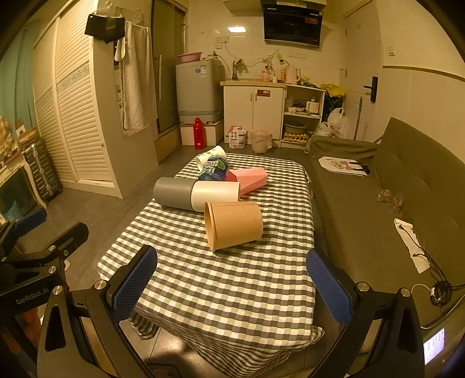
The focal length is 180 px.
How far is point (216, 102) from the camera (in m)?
1.94
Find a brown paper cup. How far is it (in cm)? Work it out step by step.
Location: (231, 223)
Edges: (230, 202), (237, 244)
Size in the image = √((237 − 230)² + (244 − 202)²) = 43 px
Actual size ≈ 7.3 cm
Depth = focal length × actual size / size in the image = 180 × 7.3 / 43 = 30.6 cm
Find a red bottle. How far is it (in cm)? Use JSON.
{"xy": [199, 143], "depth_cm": 206.1}
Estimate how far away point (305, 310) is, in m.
0.21
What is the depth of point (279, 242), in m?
0.32
